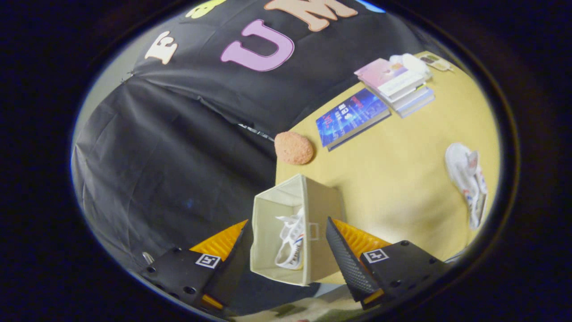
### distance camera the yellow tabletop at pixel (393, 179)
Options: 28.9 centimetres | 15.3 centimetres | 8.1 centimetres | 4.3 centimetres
28.9 centimetres

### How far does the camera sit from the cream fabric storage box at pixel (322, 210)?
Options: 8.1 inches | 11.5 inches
11.5 inches

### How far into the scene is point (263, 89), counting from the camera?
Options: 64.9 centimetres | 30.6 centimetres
64.9 centimetres

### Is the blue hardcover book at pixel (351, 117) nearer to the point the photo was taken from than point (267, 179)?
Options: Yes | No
Yes

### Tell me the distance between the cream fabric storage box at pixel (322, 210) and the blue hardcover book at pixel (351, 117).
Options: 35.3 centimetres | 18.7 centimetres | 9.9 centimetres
35.3 centimetres

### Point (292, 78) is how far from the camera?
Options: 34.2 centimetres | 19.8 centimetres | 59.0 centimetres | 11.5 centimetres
59.0 centimetres

